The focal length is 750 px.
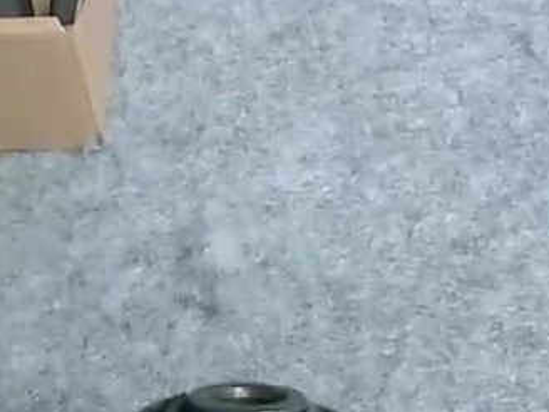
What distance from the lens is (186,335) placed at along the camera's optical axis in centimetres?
21.8

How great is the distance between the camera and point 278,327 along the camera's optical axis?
22.0cm

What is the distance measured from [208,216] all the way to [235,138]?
35mm

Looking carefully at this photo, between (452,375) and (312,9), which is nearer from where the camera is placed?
(452,375)

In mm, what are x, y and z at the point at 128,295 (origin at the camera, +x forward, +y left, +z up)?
(227, 44, -27)

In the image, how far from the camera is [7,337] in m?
0.218

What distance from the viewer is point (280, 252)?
0.236 m

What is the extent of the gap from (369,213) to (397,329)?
43mm

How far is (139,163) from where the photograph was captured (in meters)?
0.258

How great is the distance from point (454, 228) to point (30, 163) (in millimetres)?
142

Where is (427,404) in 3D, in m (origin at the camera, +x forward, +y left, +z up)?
(0.205, -0.043, -0.055)

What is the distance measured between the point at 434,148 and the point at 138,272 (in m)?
0.109

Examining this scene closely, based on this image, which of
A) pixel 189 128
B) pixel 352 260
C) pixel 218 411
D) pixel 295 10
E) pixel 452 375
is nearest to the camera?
pixel 218 411

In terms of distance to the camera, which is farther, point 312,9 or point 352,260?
point 312,9

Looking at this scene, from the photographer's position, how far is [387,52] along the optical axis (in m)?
0.290

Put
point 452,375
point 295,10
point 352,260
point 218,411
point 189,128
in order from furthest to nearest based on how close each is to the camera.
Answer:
point 295,10 → point 189,128 → point 352,260 → point 452,375 → point 218,411

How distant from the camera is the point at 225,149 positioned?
261mm

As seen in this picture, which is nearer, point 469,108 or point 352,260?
point 352,260

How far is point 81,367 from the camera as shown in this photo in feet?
0.697

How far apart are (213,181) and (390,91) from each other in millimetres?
75

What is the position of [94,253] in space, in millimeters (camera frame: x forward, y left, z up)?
(236, 56, -15)

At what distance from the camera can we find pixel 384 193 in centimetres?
25.0

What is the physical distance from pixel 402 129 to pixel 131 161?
94mm
